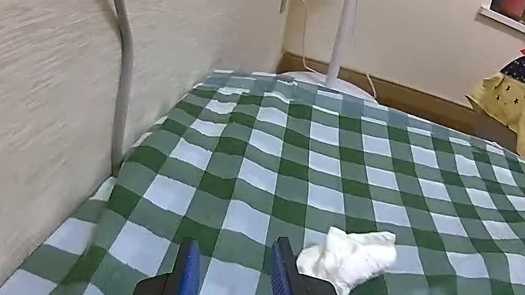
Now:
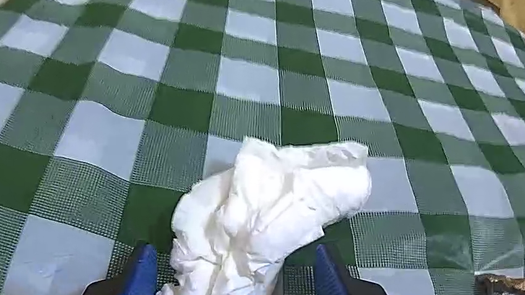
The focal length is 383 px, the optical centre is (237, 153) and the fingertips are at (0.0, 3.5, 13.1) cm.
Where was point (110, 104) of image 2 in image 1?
[249, 204]
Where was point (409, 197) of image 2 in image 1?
[419, 267]
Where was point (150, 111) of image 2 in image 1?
[271, 211]
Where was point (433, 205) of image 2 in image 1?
[434, 271]
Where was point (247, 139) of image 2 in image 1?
[331, 228]
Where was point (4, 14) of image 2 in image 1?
[167, 133]
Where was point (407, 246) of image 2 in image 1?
[417, 291]
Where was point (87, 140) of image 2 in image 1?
[239, 222]
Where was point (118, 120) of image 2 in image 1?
[255, 213]
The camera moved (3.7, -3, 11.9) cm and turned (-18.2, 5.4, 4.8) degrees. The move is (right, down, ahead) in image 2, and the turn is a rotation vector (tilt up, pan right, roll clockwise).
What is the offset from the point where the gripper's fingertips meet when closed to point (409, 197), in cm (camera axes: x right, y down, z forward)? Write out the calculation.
Match in image 1: (419, 267)
Lens distortion: too large to triangulate
Estimated depth ≈ 15.5 cm
Right of the camera ≈ 7.5 cm
Down from the camera ≈ 1.9 cm
Offset = (right, down, depth) - fingertips = (7.5, 1.9, 15.5) - (0.0, 3.5, 13.1) = (7.5, -1.6, 2.4) cm
Between the fingers? no
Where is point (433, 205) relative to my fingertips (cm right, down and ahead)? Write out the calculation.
Match in image 1: (434, 271)
Lens distortion: too large to triangulate
Estimated depth ≈ 15.4 cm
Right of the camera ≈ 8.7 cm
Down from the camera ≈ 2.3 cm
Offset = (right, down, depth) - fingertips = (8.7, 2.3, 15.4) - (0.0, 3.5, 13.1) = (8.7, -1.2, 2.3) cm
Between the fingers? no
